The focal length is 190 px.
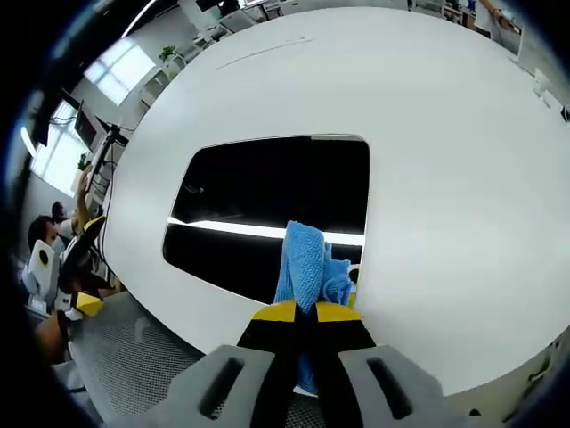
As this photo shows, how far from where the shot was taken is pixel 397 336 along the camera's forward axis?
0.102 meters

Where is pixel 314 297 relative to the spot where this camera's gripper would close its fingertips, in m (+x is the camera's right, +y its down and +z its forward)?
(0.000, -0.012, -0.032)

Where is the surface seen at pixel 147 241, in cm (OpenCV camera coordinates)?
(-21.1, 3.3, 20.8)

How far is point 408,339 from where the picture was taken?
98mm

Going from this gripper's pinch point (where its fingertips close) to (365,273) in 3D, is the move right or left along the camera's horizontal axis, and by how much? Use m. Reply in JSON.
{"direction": "right", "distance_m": 0.039}

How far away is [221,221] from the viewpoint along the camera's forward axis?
16.9 cm

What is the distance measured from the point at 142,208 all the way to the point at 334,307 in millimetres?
315

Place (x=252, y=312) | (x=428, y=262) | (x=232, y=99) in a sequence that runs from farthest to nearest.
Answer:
(x=232, y=99) > (x=252, y=312) > (x=428, y=262)

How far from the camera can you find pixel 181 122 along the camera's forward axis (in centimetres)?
28.0

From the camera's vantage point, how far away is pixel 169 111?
0.336 metres

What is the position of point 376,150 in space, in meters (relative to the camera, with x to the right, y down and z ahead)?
(0.073, -0.060, 0.148)

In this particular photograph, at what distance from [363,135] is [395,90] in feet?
0.317

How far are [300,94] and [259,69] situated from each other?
14.8 centimetres

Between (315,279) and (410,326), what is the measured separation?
8.6 cm

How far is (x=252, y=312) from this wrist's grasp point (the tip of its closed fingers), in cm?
5.2

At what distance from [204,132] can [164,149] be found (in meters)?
0.110

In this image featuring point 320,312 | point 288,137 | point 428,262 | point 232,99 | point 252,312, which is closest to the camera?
point 320,312

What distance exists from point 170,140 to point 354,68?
0.332 metres

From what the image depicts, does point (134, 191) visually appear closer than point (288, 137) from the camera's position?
No

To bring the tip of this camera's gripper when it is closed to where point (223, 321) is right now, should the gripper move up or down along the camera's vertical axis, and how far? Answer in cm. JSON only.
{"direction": "down", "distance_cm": 3.8}

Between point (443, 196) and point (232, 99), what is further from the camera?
point (232, 99)

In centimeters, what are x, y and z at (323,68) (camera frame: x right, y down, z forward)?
(4.4, -22.3, 21.1)

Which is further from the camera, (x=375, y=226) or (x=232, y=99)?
(x=232, y=99)

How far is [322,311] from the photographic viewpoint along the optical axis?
88 mm

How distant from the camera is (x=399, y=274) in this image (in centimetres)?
11.5

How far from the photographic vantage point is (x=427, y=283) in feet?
0.349

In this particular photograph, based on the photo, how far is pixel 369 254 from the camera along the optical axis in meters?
0.126
